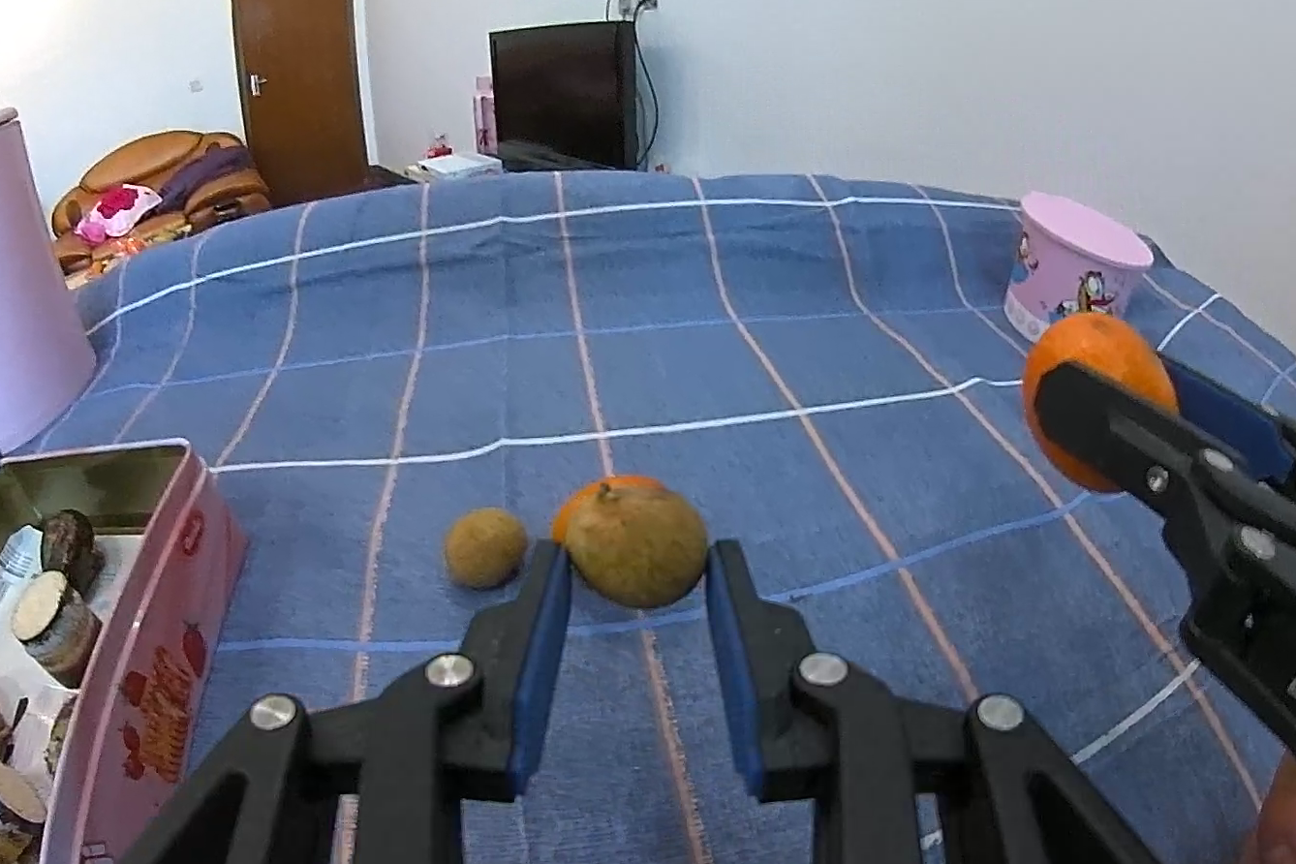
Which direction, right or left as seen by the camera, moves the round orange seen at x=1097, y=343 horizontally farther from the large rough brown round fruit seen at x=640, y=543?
Right

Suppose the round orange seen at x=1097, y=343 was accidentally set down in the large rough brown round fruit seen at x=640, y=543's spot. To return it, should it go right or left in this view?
Right

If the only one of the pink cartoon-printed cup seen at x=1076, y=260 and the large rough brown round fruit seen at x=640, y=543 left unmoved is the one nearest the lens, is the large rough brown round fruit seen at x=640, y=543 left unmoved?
Yes

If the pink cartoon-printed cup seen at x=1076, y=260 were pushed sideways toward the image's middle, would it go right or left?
Left

